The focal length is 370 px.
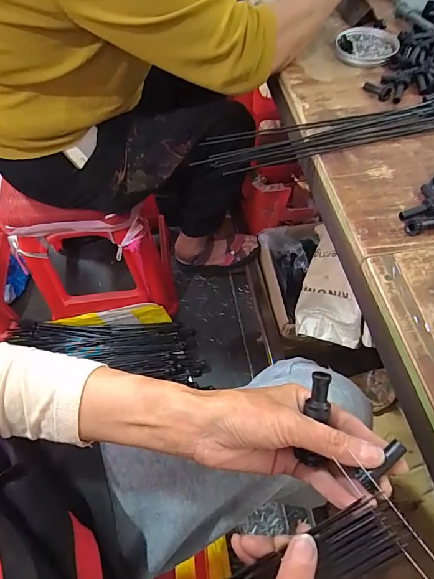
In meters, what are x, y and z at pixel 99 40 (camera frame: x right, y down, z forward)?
(-0.161, -0.337, 0.508)

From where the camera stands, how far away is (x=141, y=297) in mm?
1049

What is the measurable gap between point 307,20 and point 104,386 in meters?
0.558

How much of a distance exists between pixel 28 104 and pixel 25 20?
0.122m

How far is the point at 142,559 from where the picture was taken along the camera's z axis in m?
0.356

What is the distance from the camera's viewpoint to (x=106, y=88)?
59.9cm

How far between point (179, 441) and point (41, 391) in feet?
0.418

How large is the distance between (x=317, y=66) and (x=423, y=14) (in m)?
0.196

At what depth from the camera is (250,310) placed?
1.179 meters

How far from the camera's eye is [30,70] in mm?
525

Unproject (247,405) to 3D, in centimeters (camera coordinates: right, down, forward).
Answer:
(2.1, 8.3, 26.0)

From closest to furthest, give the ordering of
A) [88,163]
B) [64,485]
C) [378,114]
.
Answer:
[64,485] < [378,114] < [88,163]

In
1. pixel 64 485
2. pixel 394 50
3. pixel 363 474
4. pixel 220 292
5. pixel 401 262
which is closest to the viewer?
pixel 363 474

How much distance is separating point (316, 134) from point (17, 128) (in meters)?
0.455

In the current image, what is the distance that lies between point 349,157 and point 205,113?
34.9cm

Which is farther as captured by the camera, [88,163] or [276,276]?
[276,276]

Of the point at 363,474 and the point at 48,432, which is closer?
the point at 363,474

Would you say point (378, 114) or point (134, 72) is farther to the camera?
point (134, 72)

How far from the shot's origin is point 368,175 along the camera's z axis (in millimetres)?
447

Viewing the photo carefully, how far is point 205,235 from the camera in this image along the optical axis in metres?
0.928

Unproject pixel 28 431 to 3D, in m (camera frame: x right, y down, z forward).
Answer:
(-0.166, 0.125, 0.315)

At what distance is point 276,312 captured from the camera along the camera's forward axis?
0.989m

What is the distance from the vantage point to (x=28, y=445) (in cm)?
37.6
